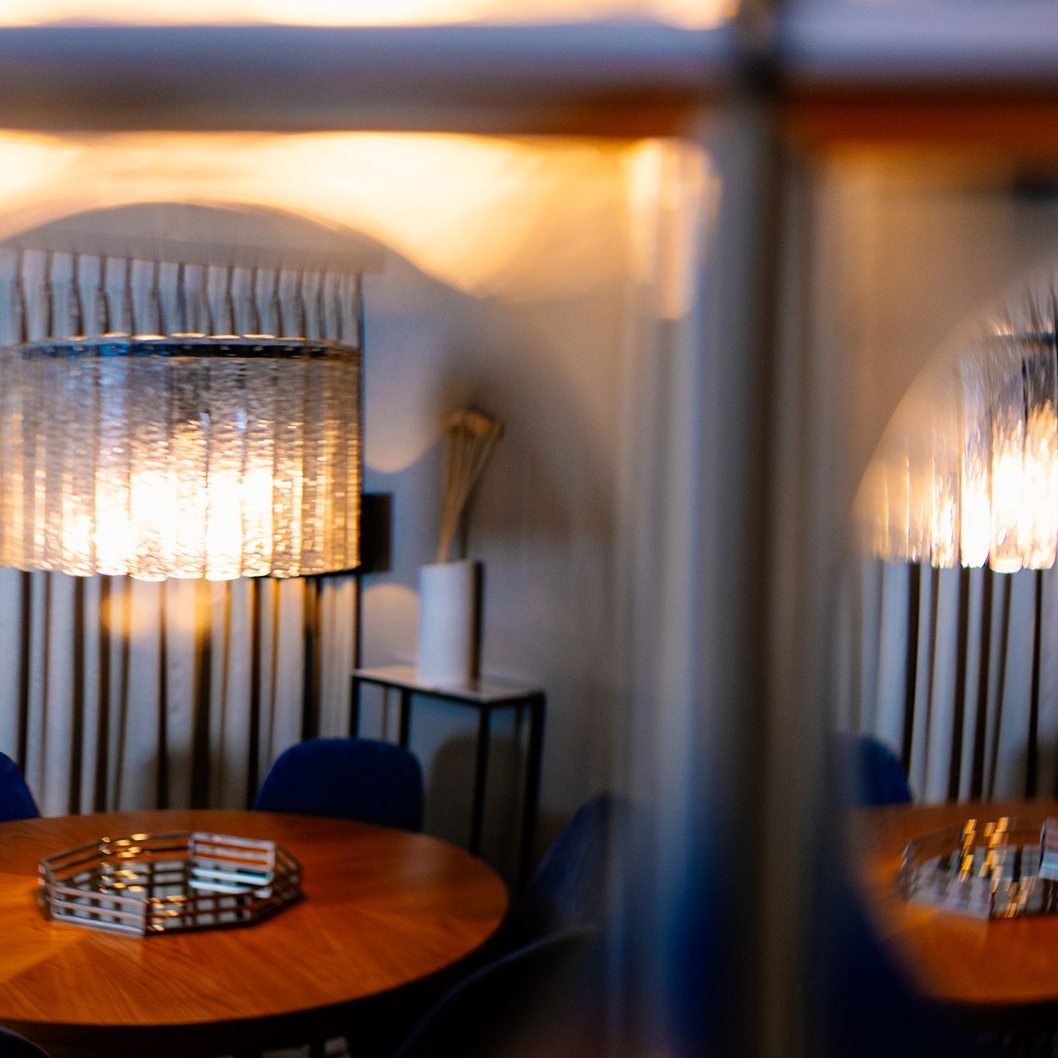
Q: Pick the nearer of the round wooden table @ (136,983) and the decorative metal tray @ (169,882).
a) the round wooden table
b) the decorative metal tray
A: a
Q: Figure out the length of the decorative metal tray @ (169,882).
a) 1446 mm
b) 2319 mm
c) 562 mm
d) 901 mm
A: c
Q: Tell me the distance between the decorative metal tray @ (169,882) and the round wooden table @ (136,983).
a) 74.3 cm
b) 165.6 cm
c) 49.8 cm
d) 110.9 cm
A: a
